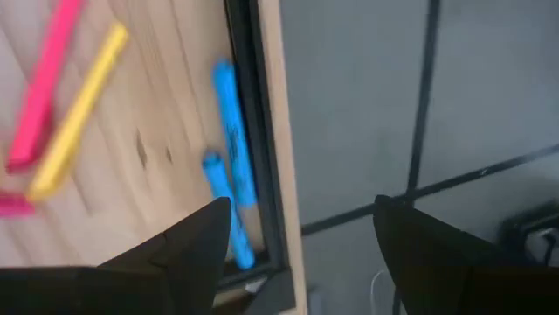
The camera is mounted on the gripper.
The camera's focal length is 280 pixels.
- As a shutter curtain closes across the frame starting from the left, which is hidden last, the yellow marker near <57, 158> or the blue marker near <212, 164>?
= the blue marker
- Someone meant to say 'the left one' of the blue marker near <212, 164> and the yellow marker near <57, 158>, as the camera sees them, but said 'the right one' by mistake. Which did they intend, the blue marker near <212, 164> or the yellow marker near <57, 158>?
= the yellow marker
